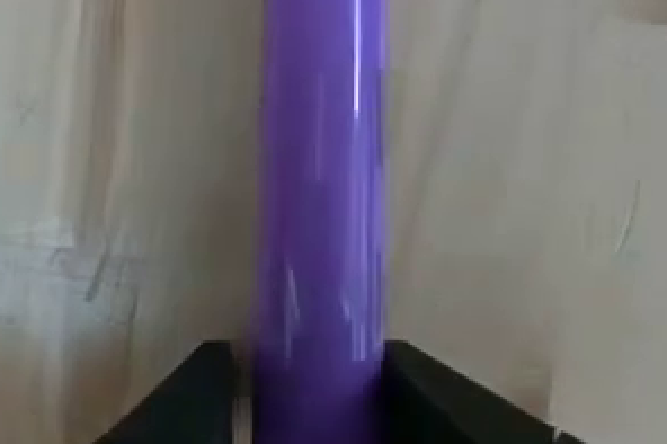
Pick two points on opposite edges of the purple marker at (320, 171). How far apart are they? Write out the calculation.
Physical size ≈ 1.6 cm
Endpoints: (262, 171), (382, 172)
Apparent size = √((382 − 262)² + (172 − 171)²) = 120 px
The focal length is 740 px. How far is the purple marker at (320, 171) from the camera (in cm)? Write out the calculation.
Distance = focal length × physical size / apparent size = 740 × 1.6 / 120 = 9.9 cm
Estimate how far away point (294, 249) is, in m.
0.097
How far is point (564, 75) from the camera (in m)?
0.113
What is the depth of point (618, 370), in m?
0.113
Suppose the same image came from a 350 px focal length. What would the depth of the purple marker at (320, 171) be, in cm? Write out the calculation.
Distance = focal length × physical size / apparent size = 350 × 1.6 / 120 = 4.7 cm
